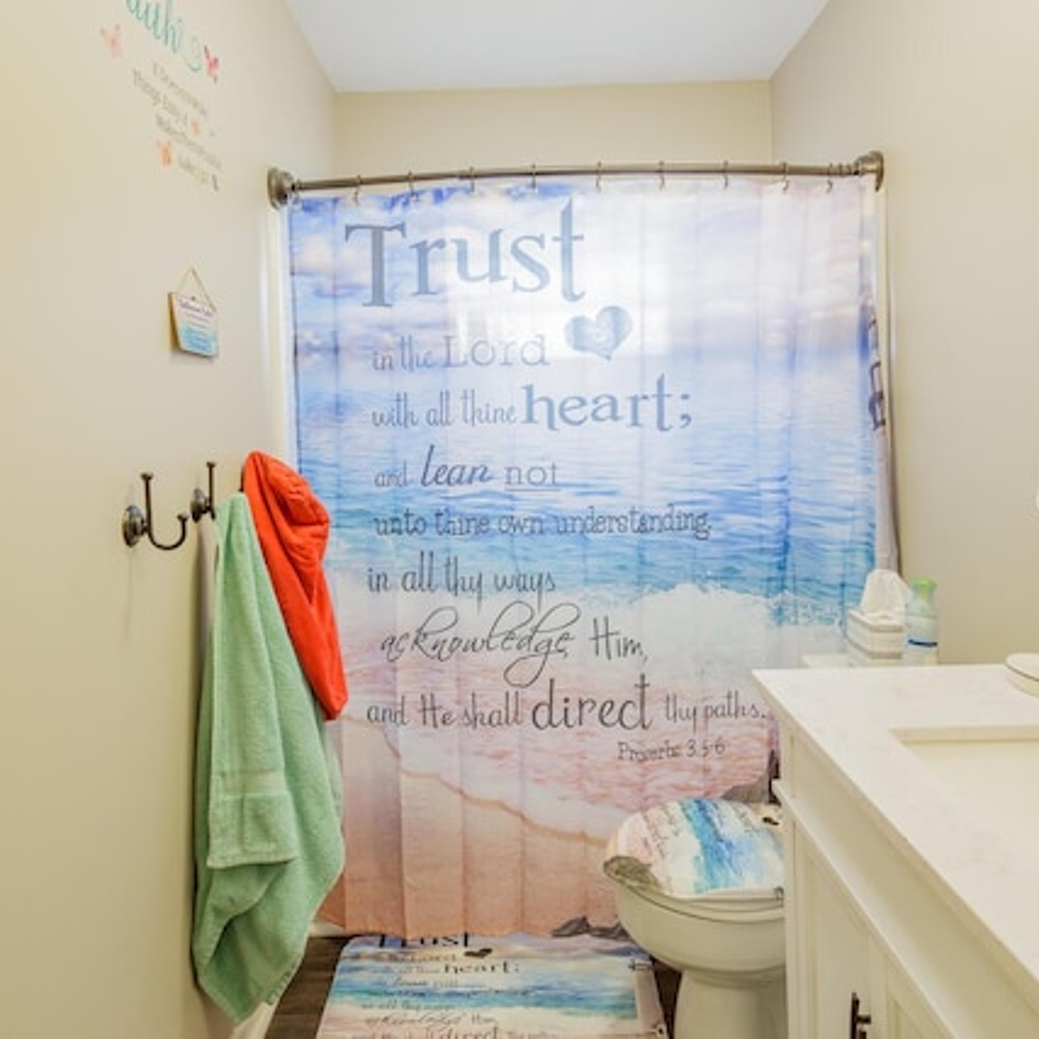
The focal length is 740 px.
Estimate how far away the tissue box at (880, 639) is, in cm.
147.3
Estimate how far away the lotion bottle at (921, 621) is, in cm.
142.1
